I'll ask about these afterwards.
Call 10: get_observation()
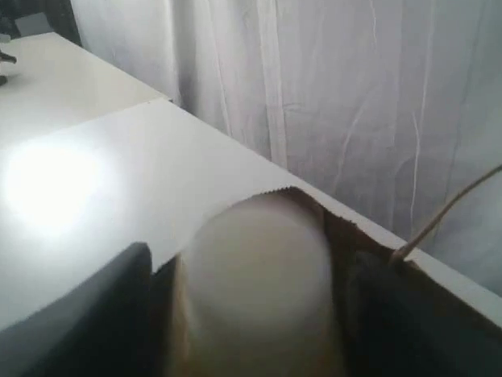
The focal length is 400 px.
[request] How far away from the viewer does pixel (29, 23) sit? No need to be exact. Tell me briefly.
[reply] Somewhere near 2409 millimetres.
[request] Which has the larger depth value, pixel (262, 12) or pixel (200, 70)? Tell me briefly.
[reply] That would be pixel (200, 70).
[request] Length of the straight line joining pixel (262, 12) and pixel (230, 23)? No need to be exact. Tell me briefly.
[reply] roughly 132 millimetres
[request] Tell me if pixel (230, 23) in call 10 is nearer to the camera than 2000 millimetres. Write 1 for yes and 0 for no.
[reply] 1
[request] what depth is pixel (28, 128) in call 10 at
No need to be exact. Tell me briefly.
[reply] Looks like 1040 millimetres.
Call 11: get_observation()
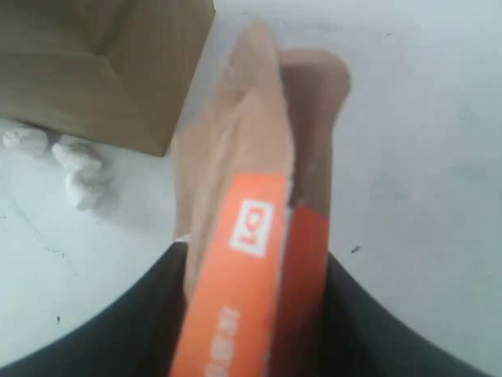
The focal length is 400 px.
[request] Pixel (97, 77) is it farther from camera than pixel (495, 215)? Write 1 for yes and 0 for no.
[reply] 0
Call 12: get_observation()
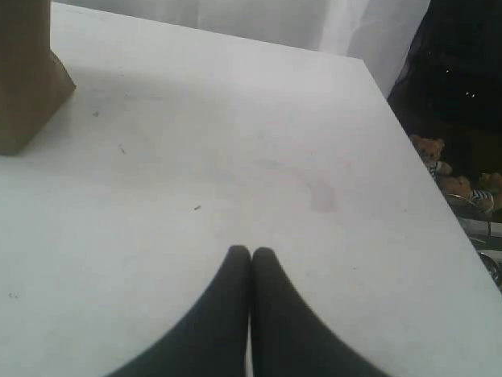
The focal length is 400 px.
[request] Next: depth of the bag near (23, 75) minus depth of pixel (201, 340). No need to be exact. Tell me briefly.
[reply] Around 258 millimetres deeper.
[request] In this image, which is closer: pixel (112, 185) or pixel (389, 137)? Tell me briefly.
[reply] Closer: pixel (112, 185)
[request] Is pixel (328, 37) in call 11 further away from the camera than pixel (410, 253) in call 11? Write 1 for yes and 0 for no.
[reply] 1
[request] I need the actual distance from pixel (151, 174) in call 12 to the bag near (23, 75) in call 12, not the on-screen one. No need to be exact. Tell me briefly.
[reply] roughly 132 millimetres
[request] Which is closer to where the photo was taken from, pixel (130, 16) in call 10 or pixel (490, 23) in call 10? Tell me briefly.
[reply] Pixel (490, 23) in call 10 is closer to the camera.
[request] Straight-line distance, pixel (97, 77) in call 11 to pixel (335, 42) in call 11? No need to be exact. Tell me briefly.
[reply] Roughly 215 millimetres.
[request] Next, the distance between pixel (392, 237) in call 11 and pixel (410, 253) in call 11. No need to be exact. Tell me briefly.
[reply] Just about 15 millimetres.
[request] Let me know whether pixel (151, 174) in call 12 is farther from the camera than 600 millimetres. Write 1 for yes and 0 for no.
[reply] 0
